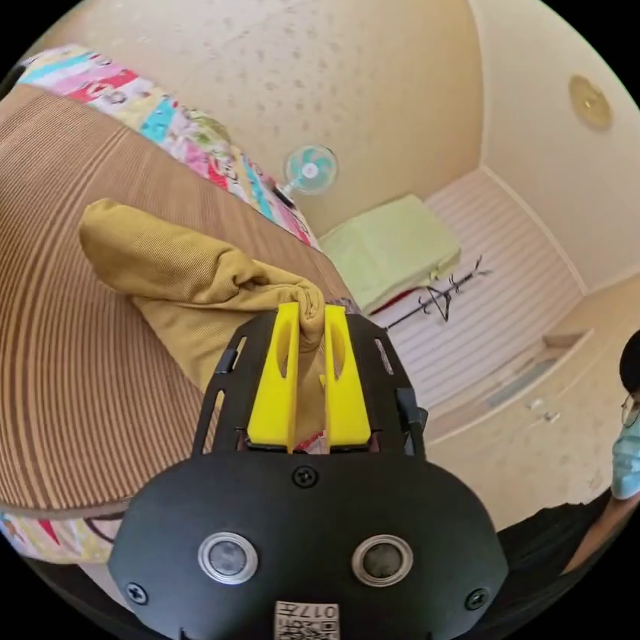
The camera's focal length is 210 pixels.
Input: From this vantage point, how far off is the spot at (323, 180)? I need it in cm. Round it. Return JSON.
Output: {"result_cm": 136}
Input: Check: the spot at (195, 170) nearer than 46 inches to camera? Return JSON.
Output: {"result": true}
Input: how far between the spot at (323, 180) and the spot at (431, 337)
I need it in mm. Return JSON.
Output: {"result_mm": 2034}
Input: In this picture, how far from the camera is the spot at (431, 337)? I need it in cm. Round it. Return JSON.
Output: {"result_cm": 237}
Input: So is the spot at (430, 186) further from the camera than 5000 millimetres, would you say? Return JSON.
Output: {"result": false}
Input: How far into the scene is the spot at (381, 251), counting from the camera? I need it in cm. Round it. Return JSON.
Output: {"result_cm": 222}
